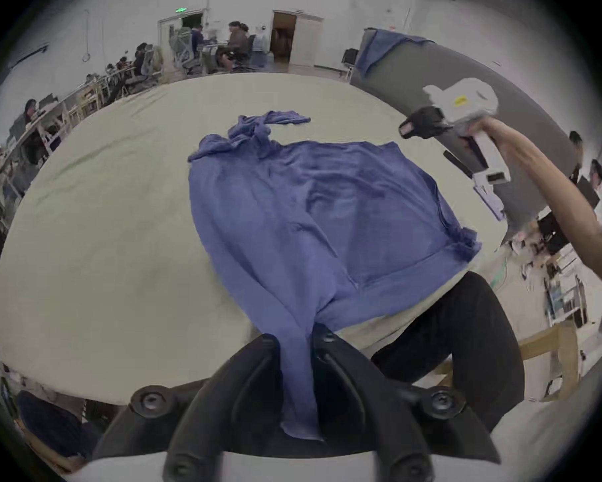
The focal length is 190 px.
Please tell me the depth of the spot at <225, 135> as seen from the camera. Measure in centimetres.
36.2
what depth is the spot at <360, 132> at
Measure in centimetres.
48.7
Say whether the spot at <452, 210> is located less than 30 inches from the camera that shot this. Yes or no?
yes
